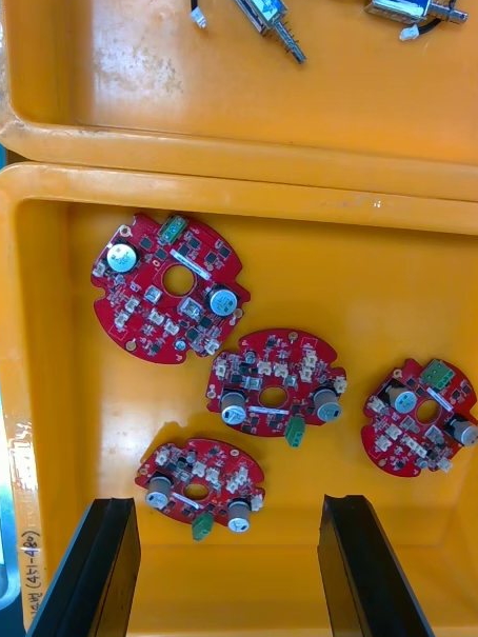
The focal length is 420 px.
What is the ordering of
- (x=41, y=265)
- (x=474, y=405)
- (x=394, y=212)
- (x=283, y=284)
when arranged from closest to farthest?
(x=394, y=212)
(x=41, y=265)
(x=283, y=284)
(x=474, y=405)

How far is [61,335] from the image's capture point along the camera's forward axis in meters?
0.247

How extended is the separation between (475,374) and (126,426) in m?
0.255

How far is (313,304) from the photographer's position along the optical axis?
0.272 metres

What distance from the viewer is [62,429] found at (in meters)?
0.263

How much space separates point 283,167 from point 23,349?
6.01 inches

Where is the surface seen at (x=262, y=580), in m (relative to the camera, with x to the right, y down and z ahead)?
(0.018, 0.201, 0.317)

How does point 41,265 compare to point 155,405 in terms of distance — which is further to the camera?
point 155,405

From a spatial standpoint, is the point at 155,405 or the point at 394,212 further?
the point at 155,405

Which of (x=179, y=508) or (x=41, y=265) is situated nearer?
(x=41, y=265)

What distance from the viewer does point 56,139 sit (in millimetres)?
169

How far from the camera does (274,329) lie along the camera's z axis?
10.37 inches

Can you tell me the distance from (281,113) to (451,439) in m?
0.257

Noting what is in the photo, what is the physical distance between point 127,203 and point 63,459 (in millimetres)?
179

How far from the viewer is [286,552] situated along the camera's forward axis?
339mm

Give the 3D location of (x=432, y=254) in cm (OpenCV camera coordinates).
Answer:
(12.5, -4.2, 26.8)

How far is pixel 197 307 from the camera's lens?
25.6 cm

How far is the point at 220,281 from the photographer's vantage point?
0.844ft

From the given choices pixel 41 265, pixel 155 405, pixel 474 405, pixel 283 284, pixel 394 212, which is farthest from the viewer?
pixel 474 405

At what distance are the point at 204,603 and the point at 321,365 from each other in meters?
0.194

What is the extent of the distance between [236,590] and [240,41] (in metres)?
0.362

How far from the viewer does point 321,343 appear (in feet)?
0.881

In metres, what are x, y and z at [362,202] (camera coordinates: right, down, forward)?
(0.056, -0.053, 0.189)
